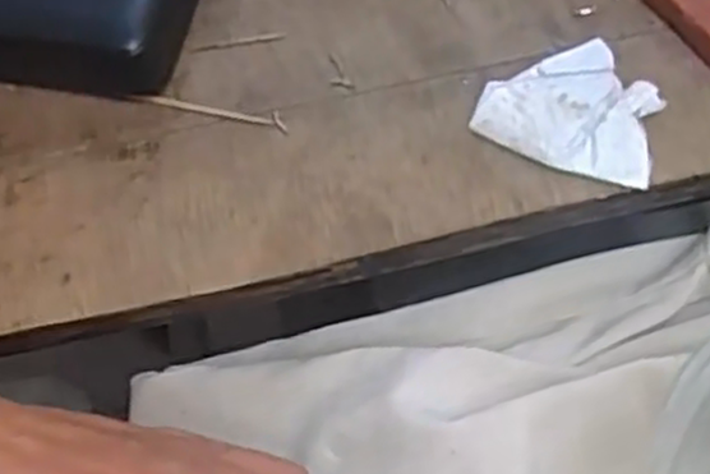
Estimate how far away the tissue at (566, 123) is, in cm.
28.4
